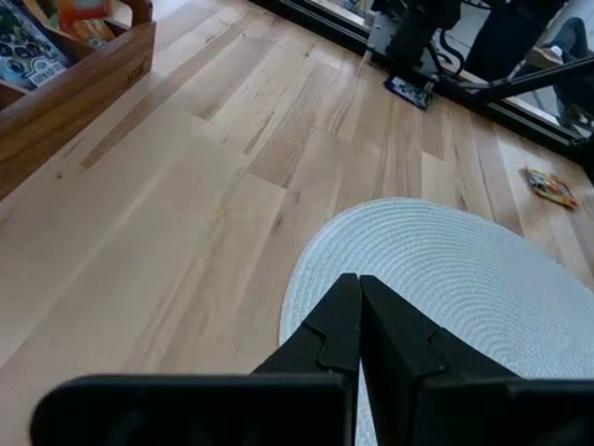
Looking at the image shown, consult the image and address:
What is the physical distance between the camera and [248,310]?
25.6 cm

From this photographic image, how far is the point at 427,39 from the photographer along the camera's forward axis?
59.1cm

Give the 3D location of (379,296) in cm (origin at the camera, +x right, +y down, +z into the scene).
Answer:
(1.8, 1.6, 8.8)

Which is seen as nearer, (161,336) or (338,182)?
(161,336)

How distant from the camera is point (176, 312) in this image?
0.239 m

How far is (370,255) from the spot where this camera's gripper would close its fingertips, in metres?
0.220

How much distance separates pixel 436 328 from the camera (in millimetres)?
72

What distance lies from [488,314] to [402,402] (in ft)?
0.979

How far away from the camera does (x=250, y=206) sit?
32.0 cm

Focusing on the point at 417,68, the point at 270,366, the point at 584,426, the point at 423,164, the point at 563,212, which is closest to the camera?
the point at 584,426

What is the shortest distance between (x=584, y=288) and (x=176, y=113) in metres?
0.444

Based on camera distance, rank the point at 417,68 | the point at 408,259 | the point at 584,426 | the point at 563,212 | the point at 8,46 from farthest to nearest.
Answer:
the point at 417,68
the point at 563,212
the point at 408,259
the point at 8,46
the point at 584,426

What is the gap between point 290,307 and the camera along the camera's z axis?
0.872 feet

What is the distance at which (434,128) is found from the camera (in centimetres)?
54.0

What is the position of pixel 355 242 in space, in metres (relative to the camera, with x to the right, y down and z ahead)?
(0.049, 0.016, 0.330)

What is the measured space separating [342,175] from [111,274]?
0.738ft

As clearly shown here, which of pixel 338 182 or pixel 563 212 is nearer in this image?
pixel 338 182

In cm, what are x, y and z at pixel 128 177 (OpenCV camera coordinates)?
(-12.0, -3.2, 29.7)

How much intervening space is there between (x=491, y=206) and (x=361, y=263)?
0.745 feet

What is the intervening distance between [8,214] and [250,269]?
5.76 inches

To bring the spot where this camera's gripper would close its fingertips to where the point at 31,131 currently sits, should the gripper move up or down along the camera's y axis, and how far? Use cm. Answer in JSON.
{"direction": "up", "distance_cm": 7.6}

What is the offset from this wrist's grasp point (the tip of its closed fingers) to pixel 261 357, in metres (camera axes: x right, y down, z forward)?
(-0.039, 0.059, 0.129)

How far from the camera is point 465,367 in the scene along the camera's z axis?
58 mm

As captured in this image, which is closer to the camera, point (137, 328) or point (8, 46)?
point (137, 328)

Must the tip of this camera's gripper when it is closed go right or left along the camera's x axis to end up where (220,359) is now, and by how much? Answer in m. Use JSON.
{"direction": "left", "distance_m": 0.061}

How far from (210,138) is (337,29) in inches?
14.42

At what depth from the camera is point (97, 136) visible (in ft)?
1.032
